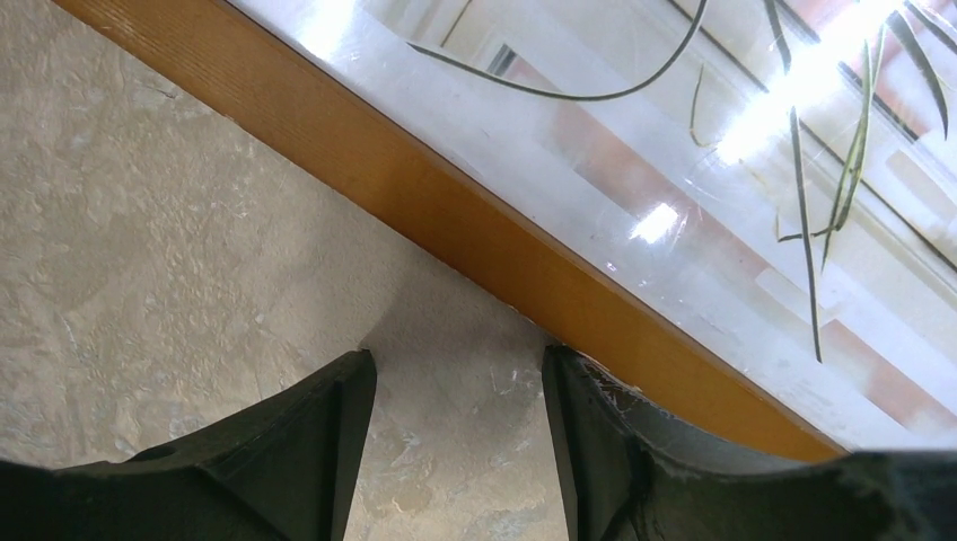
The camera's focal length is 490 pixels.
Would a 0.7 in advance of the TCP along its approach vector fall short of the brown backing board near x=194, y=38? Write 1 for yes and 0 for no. 1
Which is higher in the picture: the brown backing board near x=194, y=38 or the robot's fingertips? the brown backing board near x=194, y=38
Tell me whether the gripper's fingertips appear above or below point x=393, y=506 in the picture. above
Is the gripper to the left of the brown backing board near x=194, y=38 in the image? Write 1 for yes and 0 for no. 0
